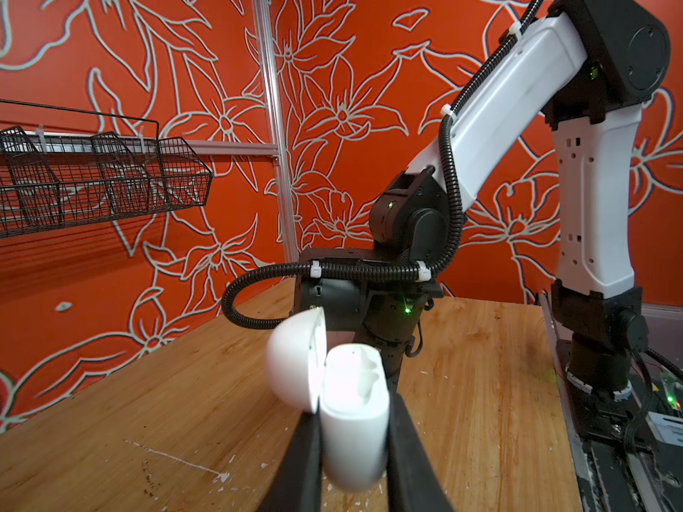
1. Give the range difference of the point at 575,215 relative to the charging case @ 354,443.
25 centimetres
2. How long would a straight line from the charging case @ 354,443 to the point at 494,75 be?
30 centimetres
3. Which is further off, the point at 624,249 or the point at 67,253?
the point at 67,253
4. Identify the one closer to the camera: the point at 414,106 or the point at 334,308.
the point at 334,308
